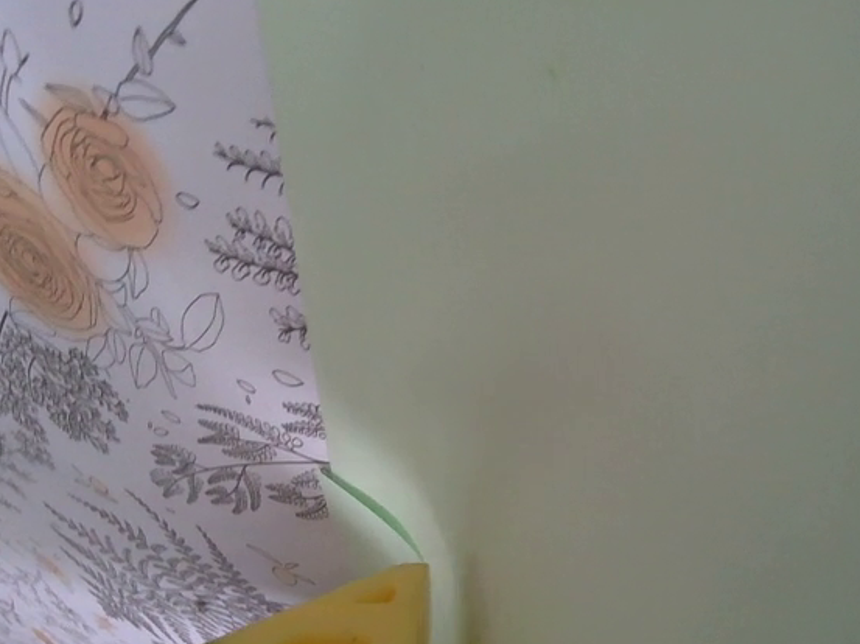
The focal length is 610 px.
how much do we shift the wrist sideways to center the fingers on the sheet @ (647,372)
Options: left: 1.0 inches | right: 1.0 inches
right: 1.0 inches
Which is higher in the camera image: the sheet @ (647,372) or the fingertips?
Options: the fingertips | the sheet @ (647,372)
the sheet @ (647,372)
